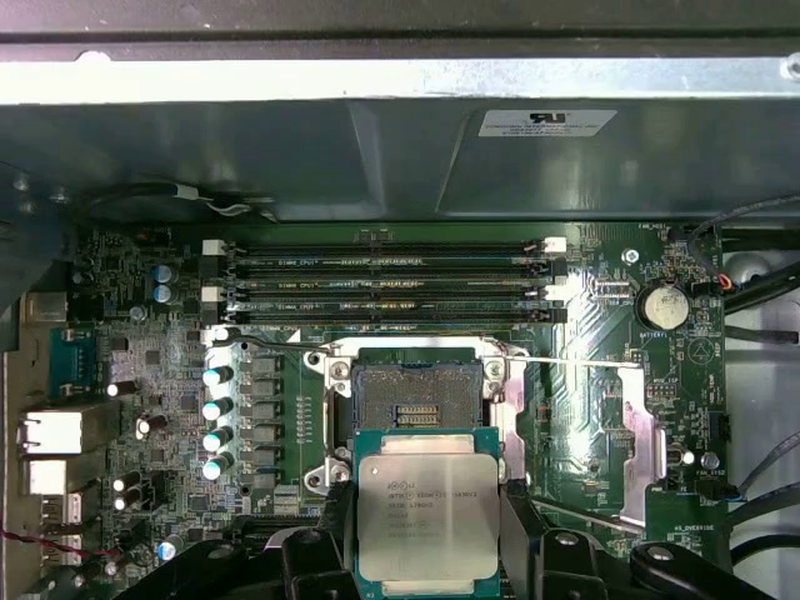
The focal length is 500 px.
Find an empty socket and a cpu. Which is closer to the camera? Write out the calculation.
Empty socket: pixel (413, 403), depth: about 22.4 cm
Cpu: pixel (428, 513), depth: about 14.9 cm
Compare the depths: 14.9 < 22.4
Answer: cpu
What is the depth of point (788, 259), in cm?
24.5
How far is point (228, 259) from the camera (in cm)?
21.8
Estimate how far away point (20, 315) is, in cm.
19.9
